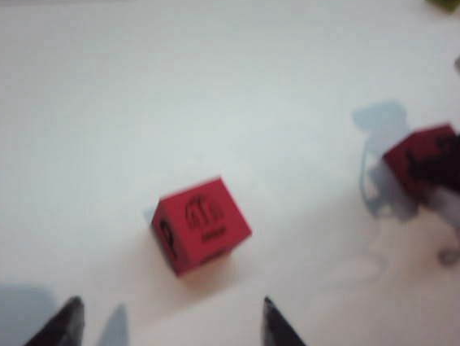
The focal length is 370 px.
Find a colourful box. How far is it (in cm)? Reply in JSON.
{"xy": [198, 224], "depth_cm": 25.3}
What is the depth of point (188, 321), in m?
0.270
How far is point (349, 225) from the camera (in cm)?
34.5
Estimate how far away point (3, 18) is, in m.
0.361
